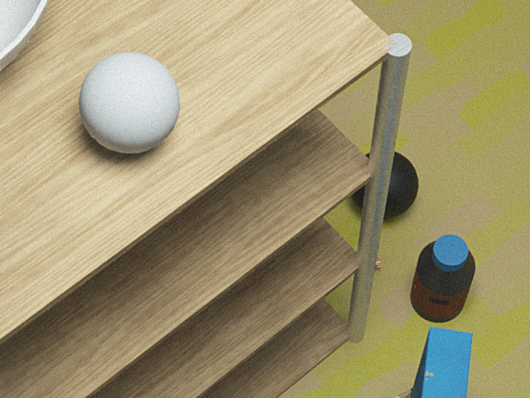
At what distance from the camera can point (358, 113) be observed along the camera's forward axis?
131.3 centimetres

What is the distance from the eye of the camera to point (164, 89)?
0.711 meters

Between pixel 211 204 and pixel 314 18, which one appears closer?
pixel 314 18

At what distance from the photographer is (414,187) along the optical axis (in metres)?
1.219

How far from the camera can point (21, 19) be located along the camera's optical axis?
2.533ft

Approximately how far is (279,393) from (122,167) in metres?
0.479

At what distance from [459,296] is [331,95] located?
44.0 centimetres

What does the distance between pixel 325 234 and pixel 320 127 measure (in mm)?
157

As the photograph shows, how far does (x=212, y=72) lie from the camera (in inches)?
30.39

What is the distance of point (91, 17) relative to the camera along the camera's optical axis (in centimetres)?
79.1

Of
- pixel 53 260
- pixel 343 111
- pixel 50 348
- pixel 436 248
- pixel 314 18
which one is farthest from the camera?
pixel 343 111

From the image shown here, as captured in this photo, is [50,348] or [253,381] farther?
[253,381]

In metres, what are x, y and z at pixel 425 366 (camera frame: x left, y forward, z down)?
(-0.122, 0.988, 0.127)

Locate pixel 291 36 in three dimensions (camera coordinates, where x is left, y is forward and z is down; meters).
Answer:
(-0.016, 0.783, -0.098)

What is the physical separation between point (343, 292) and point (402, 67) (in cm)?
46.5

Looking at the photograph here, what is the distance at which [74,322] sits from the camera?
2.846 feet

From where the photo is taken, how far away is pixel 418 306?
119.7cm
